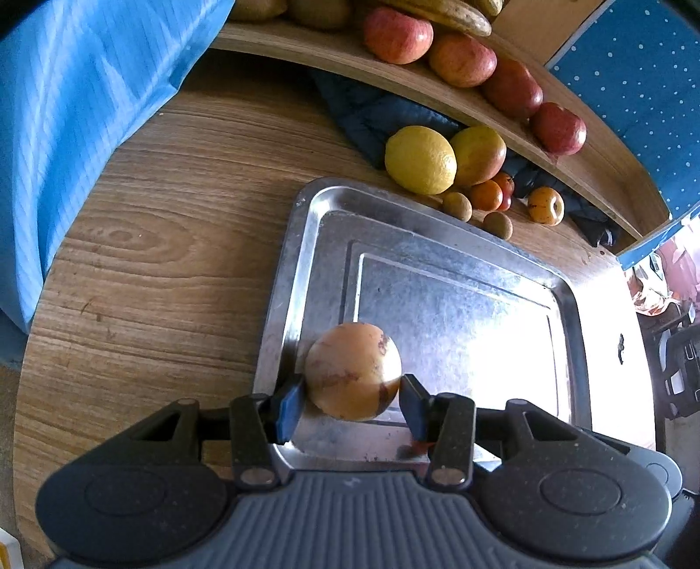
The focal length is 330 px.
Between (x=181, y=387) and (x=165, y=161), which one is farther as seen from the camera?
(x=165, y=161)

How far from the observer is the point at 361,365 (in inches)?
5.41

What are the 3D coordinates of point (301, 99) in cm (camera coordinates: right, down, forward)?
(-4.9, -19.6, 26.5)

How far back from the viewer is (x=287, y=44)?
19.4 centimetres

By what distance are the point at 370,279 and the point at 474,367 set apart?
0.320 feet

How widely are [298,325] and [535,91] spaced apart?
0.324 metres

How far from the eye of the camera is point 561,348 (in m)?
0.265

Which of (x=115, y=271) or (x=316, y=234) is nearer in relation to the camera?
(x=115, y=271)

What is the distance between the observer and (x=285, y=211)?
0.687ft

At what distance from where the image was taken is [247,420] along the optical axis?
86 millimetres

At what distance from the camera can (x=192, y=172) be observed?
194mm

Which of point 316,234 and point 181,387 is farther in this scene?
point 316,234

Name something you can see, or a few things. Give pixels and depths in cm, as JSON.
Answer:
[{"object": "yellow-red mango-like fruit", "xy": [479, 155], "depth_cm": 24.3}, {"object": "curved wooden shelf", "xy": [306, 48], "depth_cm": 19.9}, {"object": "wood-grain table", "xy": [174, 262], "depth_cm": 16.8}, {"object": "yellow lemon", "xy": [420, 159], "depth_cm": 22.7}, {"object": "rectangular steel tray", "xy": [437, 285], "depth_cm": 23.2}, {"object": "spotted yellow fruit", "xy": [546, 205], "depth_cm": 29.9}]

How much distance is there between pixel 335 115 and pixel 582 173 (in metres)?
0.320

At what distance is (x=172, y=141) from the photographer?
0.648ft

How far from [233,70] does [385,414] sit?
1.109 feet

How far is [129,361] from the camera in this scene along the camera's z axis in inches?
5.45

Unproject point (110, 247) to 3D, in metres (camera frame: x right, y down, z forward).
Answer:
(-0.147, -0.033, 0.154)
